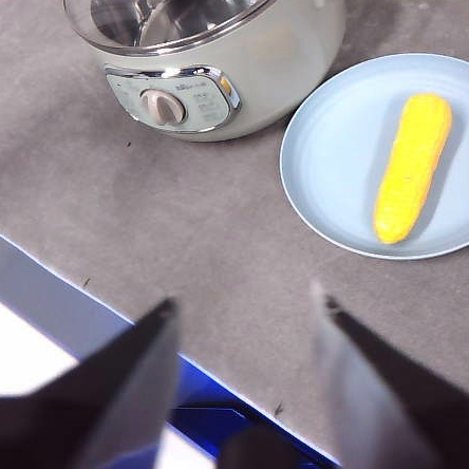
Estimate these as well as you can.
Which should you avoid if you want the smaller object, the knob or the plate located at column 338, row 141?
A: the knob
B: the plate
B: the plate

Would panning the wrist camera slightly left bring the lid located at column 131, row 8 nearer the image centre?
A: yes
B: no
A: yes

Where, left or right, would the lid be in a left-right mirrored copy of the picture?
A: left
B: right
B: right

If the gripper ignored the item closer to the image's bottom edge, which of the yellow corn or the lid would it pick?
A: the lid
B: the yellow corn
A: the lid

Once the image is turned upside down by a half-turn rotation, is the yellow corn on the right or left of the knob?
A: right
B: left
B: left

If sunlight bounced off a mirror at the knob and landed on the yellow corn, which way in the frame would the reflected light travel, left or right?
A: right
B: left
A: right

